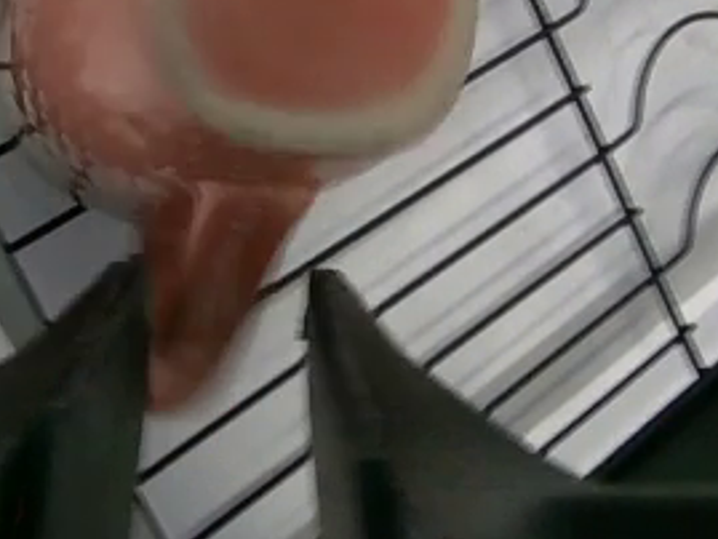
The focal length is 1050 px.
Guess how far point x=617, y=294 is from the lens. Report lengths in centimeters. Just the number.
28.5
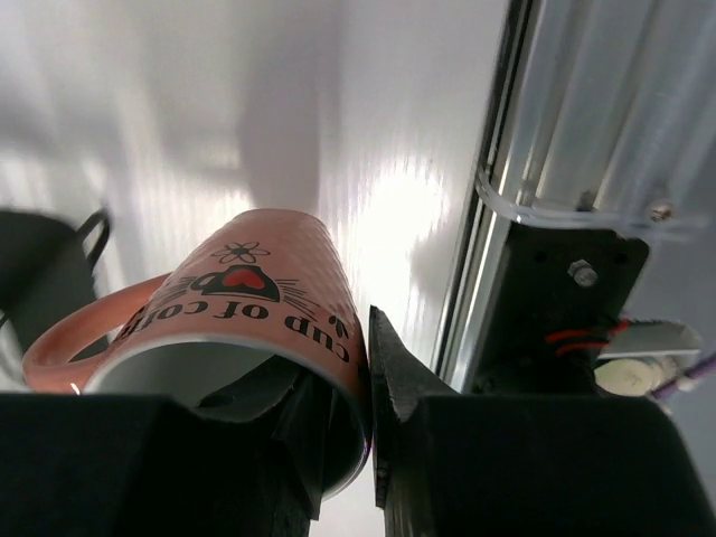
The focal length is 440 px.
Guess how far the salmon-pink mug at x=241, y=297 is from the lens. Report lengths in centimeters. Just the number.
10.5
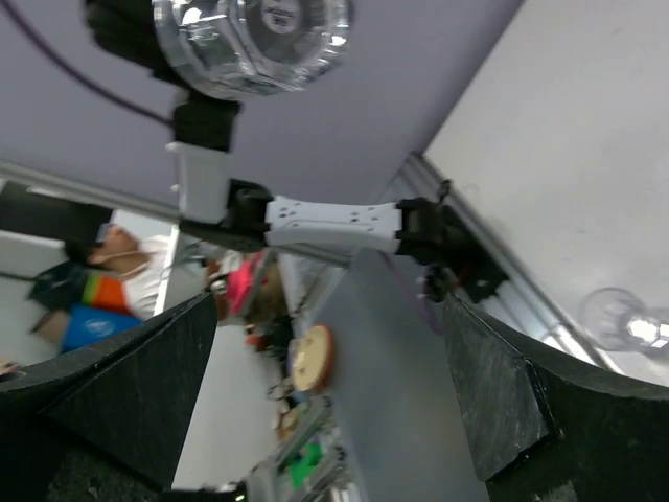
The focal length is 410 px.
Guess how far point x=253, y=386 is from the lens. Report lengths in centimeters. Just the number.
282.4
